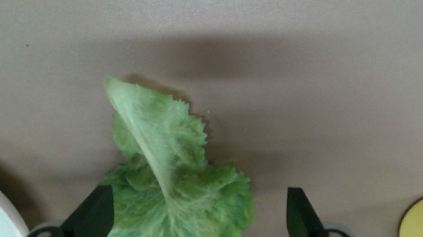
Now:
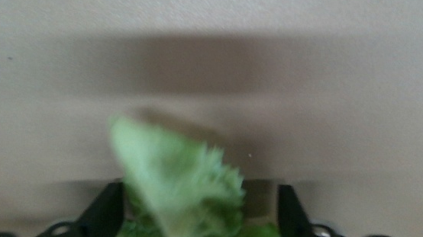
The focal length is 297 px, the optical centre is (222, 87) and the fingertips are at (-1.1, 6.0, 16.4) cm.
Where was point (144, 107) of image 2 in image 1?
[131, 74]
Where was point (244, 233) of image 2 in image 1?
[210, 170]
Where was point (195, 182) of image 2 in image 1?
[168, 125]
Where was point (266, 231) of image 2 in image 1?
[227, 168]
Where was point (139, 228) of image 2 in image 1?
[129, 168]
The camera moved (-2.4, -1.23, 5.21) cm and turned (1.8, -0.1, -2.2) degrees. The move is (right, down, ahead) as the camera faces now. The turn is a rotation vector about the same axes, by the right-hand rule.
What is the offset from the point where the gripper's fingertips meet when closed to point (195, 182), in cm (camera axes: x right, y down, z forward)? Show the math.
In image 1: (168, 125)
Lens distortion: small
Without the rotation = (168, 125) rotated by (-1.8, 0.1, 2.2) degrees = (167, 132)
Parallax in y = 132 − 182 = -50 px
Pixels from centre = 132 − 87 = 45 px
Depth = (focal length × move down − pixels from centre × move ahead) ÷ parallax = (297 × (-1.23) − 45 × 5.21) ÷ (-50) = (-365.31 − 234.45) ÷ (-50) = -599.76 ÷ (-50) = 12.0 cm
Right of the camera = (x − centre x) × depth ÷ focal length = (195 − 222) × 12.0 ÷ 297 = -1.1 cm
Down from the camera = (y − centre y) × depth ÷ focal length = (182 − 87) × 12.0 ÷ 297 = 3.8 cm
Offset = (right, down, depth) − fingertips = (-1.1, 3.8, 12.0) − (-1.1, 6.0, 16.4) = (0.0, -2.2, -4.4) cm
Between the fingers? no
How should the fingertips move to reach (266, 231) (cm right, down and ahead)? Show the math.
In image 1: (227, 168)
Lens distortion: small
Without the rotation = (227, 168) rotated by (-1.8, 0.1, 2.2) degrees = (224, 178)
Parallax in y = 178 − 231 = -53 px
Pixels from centre = 178 − 87 = 91 px
Depth = (focal length × move down − pixels from centre × move ahead) ÷ parallax = (297 × (-1.23) − 91 × 5.21) ÷ (-53) = (-365.31 − 474.11) ÷ (-53) = -839.42 ÷ (-53) = 15.8 cm
Right of the camera ≈ 2.4 cm
Down from the camera ≈ 7.8 cm
Offset = (right, down, depth) − fingertips = (2.4, 7.8, 15.8) − (-1.1, 6.0, 16.4) = (3.5, 1.8, -0.6) cm
Between the fingers? maybe
